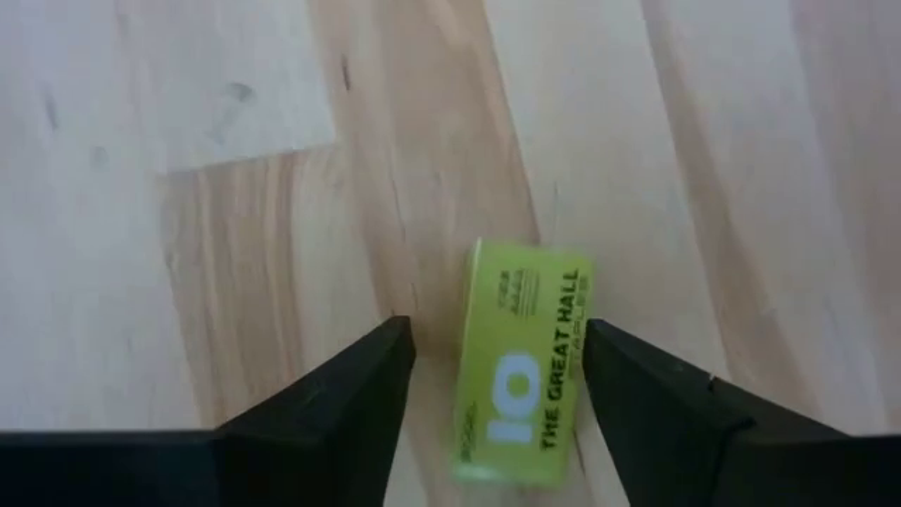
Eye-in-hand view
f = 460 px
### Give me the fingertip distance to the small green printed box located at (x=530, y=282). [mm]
18 millimeters

